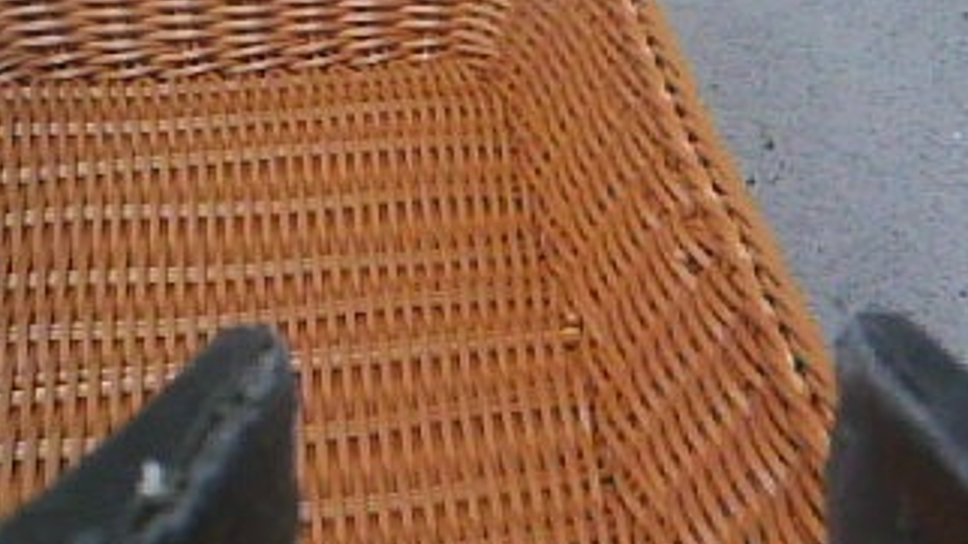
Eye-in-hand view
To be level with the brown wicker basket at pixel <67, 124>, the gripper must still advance 318 millimeters.
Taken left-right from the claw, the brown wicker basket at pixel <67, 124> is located 144 millimeters to the left.
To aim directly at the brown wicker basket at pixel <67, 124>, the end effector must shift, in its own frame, down.
